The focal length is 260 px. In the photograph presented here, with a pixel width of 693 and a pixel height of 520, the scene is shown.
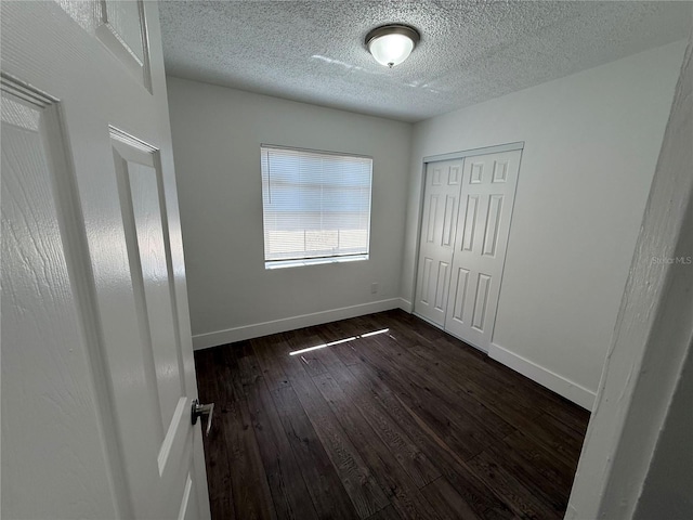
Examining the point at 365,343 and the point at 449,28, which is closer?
the point at 449,28

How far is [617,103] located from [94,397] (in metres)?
2.75

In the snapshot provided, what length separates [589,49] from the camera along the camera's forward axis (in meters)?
1.58

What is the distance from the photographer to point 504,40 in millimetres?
1538

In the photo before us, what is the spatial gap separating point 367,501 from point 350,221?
8.07ft

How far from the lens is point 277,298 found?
9.48 ft

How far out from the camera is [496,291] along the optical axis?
8.24 ft

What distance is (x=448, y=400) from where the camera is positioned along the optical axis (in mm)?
2012

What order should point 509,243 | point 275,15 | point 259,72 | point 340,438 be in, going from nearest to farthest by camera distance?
point 275,15 < point 340,438 < point 259,72 < point 509,243

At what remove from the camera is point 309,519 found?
125 cm

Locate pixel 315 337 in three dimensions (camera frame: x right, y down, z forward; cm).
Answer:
(-34, 85, 289)

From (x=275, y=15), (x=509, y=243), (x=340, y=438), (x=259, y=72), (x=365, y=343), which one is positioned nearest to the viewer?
(x=275, y=15)

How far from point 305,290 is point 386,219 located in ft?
4.39

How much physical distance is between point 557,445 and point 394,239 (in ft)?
7.90

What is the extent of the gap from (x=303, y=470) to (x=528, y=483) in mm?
1231

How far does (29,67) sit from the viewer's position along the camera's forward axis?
0.77ft

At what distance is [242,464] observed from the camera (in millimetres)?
1498

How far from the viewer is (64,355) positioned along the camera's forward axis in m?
0.27

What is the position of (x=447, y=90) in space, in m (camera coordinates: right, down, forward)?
(0.86, -1.45, 2.23)

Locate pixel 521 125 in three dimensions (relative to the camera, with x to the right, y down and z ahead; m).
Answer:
(1.47, -1.13, 2.20)

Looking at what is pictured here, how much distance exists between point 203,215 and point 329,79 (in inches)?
62.6

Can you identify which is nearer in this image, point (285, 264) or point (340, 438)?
point (340, 438)

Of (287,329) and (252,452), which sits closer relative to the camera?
(252,452)
